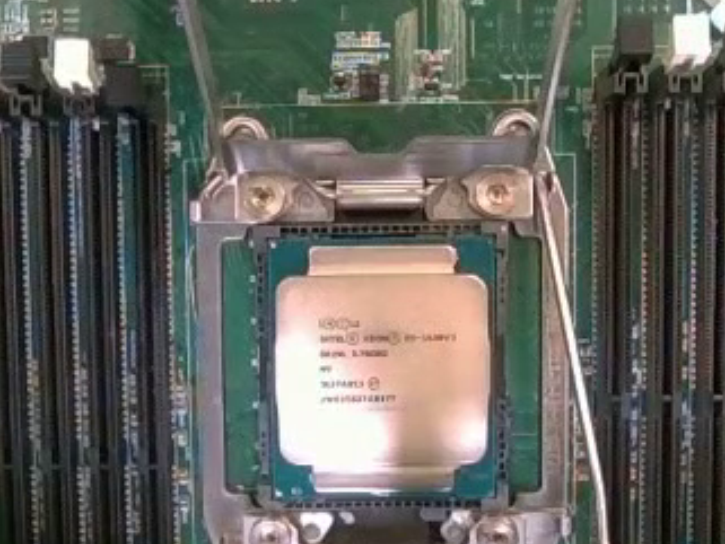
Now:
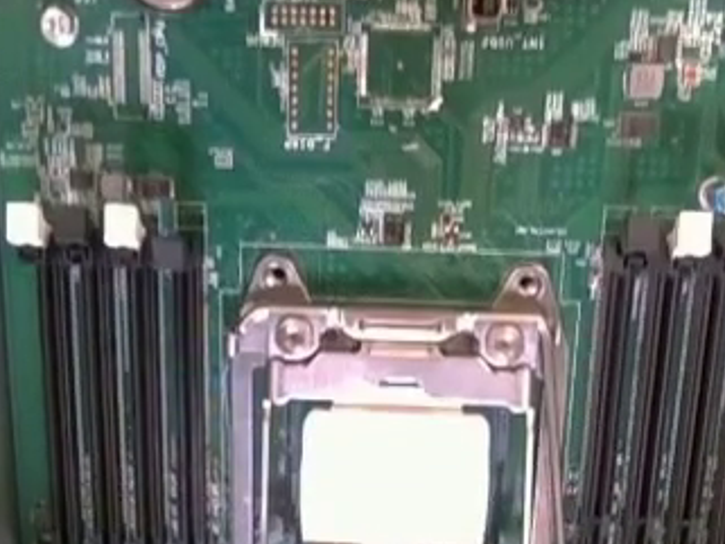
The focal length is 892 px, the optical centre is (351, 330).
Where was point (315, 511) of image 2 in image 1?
[292, 407]
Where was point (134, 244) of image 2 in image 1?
[87, 86]
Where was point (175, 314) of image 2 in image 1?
[134, 185]
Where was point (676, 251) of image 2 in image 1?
[673, 59]
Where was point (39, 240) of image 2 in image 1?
out of view
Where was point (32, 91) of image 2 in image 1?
out of view
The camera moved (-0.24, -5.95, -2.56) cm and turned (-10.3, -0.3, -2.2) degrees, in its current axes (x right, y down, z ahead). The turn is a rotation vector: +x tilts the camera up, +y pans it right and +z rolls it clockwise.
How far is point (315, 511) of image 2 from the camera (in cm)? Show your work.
Same point in image 1: (292, 407)
Lens distortion: small
With the camera's turn undone = (292, 407) rotated by (10.3, 0.3, 2.2) degrees = (297, 244)
Parallax in y = 244 - 511 = -267 px
Pixels from centre = 244 - 330 = -86 px
Depth = (focal length * move down - pixels from centre * move ahead) / parallax = (892 * (-5.95) - (-86) * (-2.56)) / (-267) = (-5307.4 - 220.16) / (-267) = -5527.56 / (-267) = 20.7 cm
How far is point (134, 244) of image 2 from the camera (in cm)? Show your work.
Same point in image 1: (87, 86)
Lens distortion: small
With the camera's turn undone = (87, 86) rotated by (10.3, 0.3, 2.2) degrees = (87, -108)
Parallax in y = -108 - 244 = -352 px
Pixels from centre = -108 - 330 = -438 px
Depth = (focal length * move down - pixels from centre * move ahead) / parallax = (892 * (-5.95) - (-438) * (-2.56)) / (-352) = (-5307.4 - 1121.28) / (-352) = -6428.68 / (-352) = 18.3 cm
